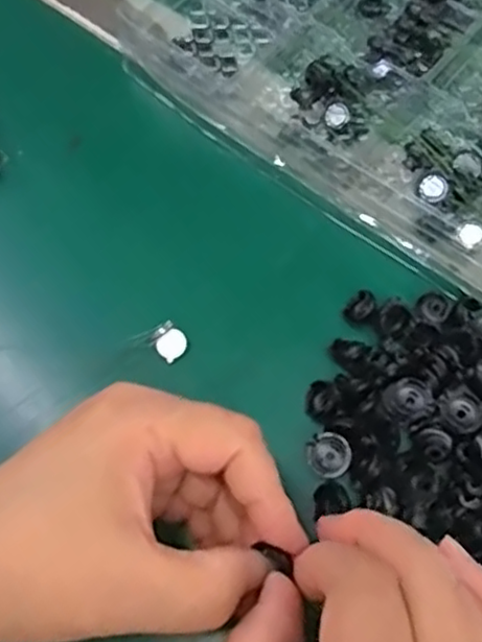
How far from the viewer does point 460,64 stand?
0.335 m

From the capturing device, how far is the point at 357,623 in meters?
0.174

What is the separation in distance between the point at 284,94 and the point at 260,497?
19.8cm

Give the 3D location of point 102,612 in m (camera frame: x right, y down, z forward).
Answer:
(-0.038, 0.079, 0.200)

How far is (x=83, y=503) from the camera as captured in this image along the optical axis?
20.1cm

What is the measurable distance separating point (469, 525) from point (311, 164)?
176 mm

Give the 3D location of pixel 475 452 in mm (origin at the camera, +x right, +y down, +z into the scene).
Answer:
(91, 50, 270)

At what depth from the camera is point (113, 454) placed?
7.99 inches

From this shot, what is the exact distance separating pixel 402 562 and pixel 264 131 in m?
0.221

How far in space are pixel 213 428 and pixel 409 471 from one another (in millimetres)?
98

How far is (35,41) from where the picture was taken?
377mm

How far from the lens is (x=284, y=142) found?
0.334m

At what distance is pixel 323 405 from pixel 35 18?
0.931 ft

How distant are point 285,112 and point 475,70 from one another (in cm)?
10.3

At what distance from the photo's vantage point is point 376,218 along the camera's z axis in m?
0.322

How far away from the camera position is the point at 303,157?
332mm

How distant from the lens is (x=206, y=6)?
1.149ft

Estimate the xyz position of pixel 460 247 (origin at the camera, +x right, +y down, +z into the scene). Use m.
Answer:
(0.099, -0.034, 0.303)
